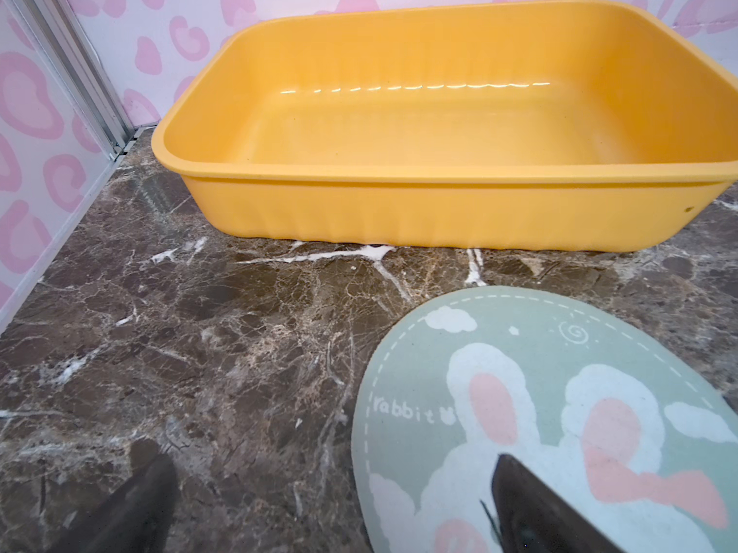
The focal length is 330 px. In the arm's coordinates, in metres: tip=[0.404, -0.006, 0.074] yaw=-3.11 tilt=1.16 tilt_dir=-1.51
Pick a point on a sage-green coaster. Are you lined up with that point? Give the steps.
Sage-green coaster: pixel (582, 398)
Spot straight below the gripper: (343, 506)
Offset right in the image ≈ 0.121 m
Offset up in the image ≈ 0.040 m
Image right, in the arm's axes = (cos(yaw), sin(yaw)) = (cos(-3.11), sin(-3.11)) = (-1.000, -0.032)
Image up, in the arm's axes = (-sin(yaw), cos(yaw)) = (0.032, -1.000)
Move = offset right × image right + offset up × image up = 0.121 × (-1.000, -0.032) + 0.040 × (0.032, -1.000) = (-0.120, -0.044) m
New position = tip + move = (0.404, -0.006) + (-0.120, -0.044) = (0.284, -0.050) m
Length of the move = √((-0.120)² + (-0.044)²) = 0.128 m
Lined up (within 0.02 m)? 0.128 ≥ 0.02, so no
